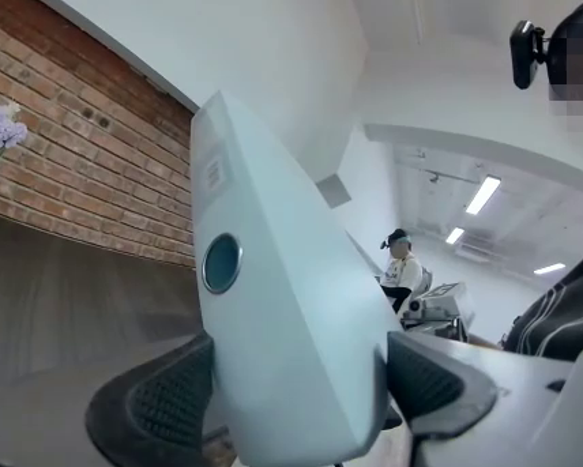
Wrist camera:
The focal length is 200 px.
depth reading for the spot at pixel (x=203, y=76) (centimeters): 67
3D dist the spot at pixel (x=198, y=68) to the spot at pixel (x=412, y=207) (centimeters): 474
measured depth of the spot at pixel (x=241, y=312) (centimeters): 10
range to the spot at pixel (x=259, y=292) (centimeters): 10
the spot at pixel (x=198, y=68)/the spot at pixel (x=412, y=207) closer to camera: spot at pixel (x=198, y=68)
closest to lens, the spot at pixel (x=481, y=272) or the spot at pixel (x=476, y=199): spot at pixel (x=476, y=199)
